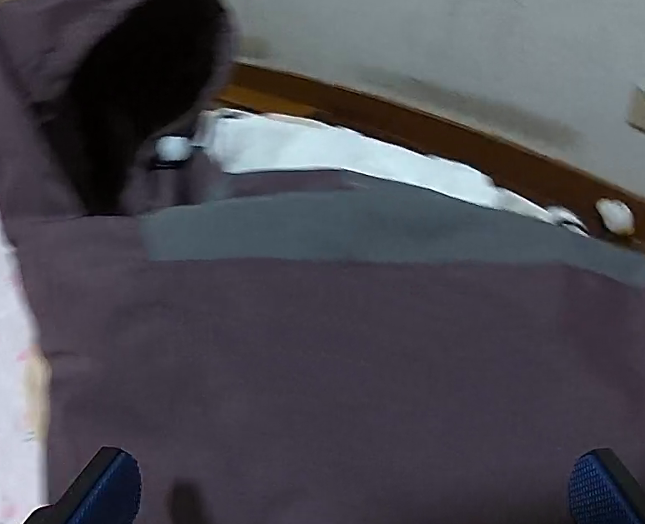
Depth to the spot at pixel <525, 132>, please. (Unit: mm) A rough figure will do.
~1014 millimetres
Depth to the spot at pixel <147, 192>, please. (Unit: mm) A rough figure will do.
~251 millimetres
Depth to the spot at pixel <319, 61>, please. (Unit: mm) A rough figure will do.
~1332 millimetres
